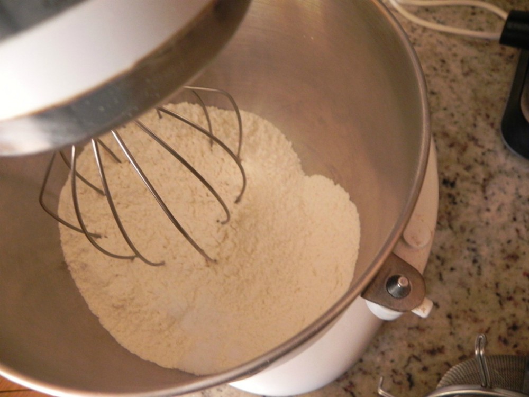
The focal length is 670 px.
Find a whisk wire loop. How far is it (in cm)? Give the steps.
Location: (144, 177)
Endpoints: (55, 218), (240, 131)
Span in the image = √((240 - 55)² + (218 - 131)²) = 204 px
True span ≈ 10.5 cm
Distance from the camera = focal length · true span / span in the image = 670 · 10.5 / 204 = 34.5 cm
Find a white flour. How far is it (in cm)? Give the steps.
Location: (247, 250)
Endpoints: (65, 258), (357, 233)
Span in the image = √((357 - 65)² + (258 - 233)²) = 293 px
True span ≈ 17.4 cm
Distance from the camera = focal length · true span / span in the image = 670 · 17.4 / 293 = 39.8 cm
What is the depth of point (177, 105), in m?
0.445
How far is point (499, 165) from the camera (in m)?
0.387
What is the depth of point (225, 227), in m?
0.408
